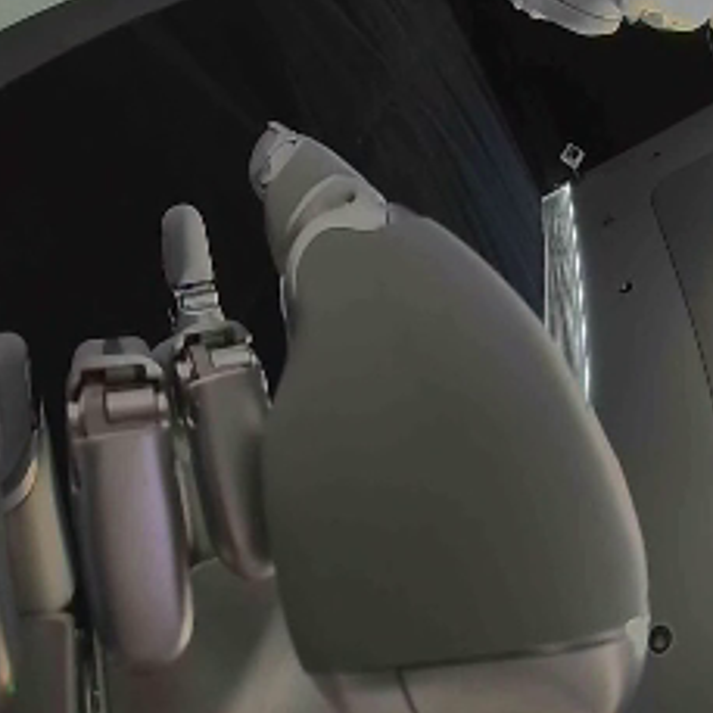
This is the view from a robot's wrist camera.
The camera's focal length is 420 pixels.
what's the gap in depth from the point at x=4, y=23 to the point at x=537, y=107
Looks like 2.27 m.

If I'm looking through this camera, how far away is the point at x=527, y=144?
About 2.57 m.

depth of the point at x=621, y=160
2.30 m.

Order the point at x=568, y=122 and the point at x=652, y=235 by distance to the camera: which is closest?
The point at x=652, y=235 is closer to the camera.

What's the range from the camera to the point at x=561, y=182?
It's roughly 2.59 m from the lens.

